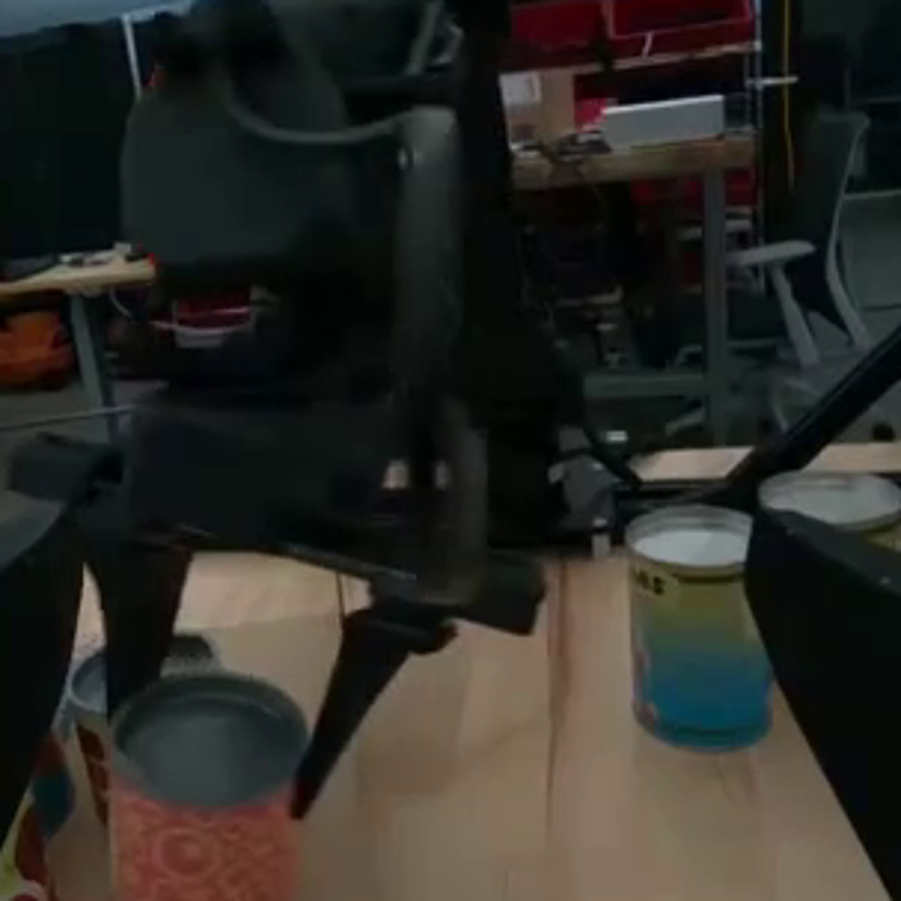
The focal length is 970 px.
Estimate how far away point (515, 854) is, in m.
0.414
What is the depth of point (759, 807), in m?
0.424
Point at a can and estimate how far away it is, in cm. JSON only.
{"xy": [706, 679], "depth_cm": 45.0}
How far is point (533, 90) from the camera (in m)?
2.611
